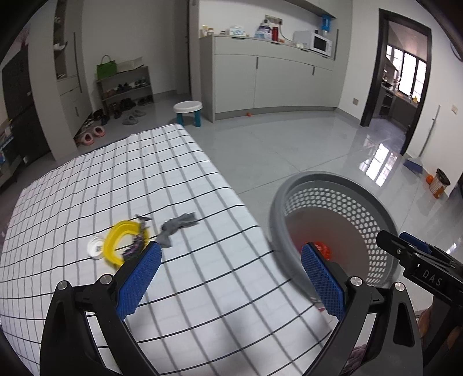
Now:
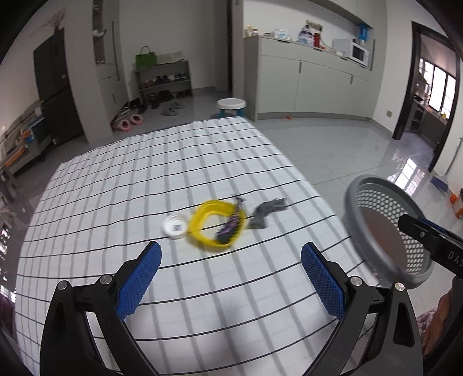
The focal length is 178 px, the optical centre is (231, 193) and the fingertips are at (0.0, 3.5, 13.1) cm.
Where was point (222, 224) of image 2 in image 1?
[130, 244]
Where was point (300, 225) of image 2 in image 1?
[210, 241]
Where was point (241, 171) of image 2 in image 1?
[159, 186]
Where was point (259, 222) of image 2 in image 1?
[164, 241]
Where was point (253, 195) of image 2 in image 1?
[165, 211]
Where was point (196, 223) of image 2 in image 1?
[110, 244]
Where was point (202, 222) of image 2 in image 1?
[116, 243]
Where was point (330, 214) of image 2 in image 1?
[251, 225]
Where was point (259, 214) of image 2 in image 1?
[164, 232]
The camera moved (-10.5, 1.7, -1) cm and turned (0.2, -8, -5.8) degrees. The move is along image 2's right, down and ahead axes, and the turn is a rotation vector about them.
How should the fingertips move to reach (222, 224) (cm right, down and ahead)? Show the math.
In image 1: (130, 244)
Lens distortion: too large to triangulate
Depth ≈ 25.4 cm
Right of the camera = (x - centre x) × depth / focal length = (222 - 231) × 25.4 / 178 = -1.3 cm
Down from the camera = (y - centre y) × depth / focal length = (224 - 193) × 25.4 / 178 = 4.4 cm
From the fingertips = (right, down, depth) - fingertips = (-1.3, 4.4, 25.4) - (0.0, 3.5, 13.1) = (-1.3, 0.9, 12.3) cm
Between the fingers? no
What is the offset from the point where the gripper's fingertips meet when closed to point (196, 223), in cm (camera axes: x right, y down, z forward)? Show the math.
In image 1: (110, 244)
Lens distortion: too large to triangulate
Depth ≈ 24.4 cm
Right of the camera ≈ -5.0 cm
Down from the camera ≈ 4.2 cm
From the fingertips = (right, down, depth) - fingertips = (-5.0, 4.2, 24.4) - (0.0, 3.5, 13.1) = (-5.0, 0.7, 11.3) cm
Between the fingers? no
